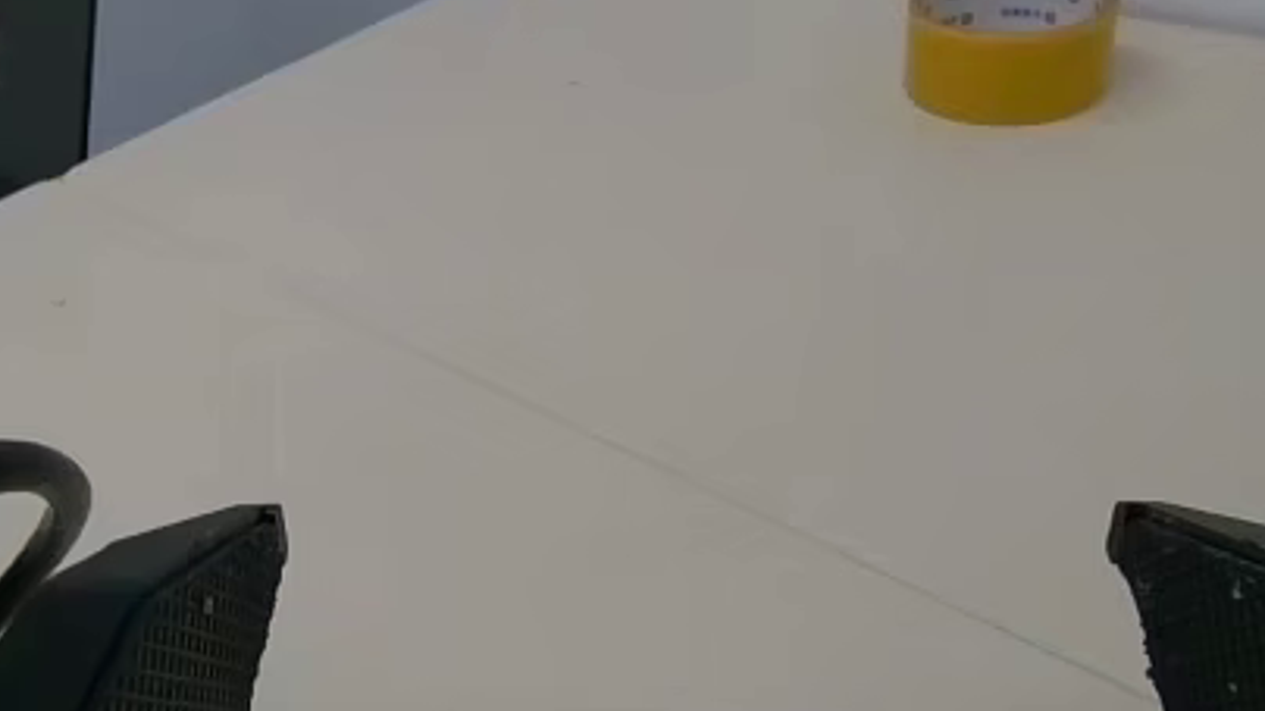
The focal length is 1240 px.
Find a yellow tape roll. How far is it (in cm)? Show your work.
Position in the image: (1009, 42)
Opposite edges: (909, 45), (1113, 45)
Apparent size = 1113 - 909 = 204 px
True size ≈ 8.0 cm
Depth = focal length × true size / apparent size = 1240 × 8.0 / 204 = 48.6 cm
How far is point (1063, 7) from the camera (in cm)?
51.6
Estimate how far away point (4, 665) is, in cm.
6.8
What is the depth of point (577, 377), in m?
0.413
